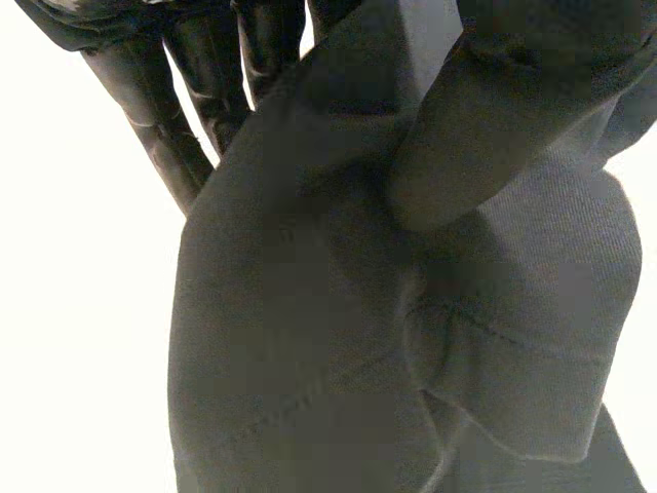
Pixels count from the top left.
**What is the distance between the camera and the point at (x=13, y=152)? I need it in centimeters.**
59.7 cm

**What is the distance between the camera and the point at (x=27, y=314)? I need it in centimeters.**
66.6 cm

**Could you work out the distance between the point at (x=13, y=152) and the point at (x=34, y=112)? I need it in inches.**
2.7 in

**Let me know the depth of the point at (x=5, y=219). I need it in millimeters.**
619 mm

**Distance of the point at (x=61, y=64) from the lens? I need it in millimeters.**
588 mm

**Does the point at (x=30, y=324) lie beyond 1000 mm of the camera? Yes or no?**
no

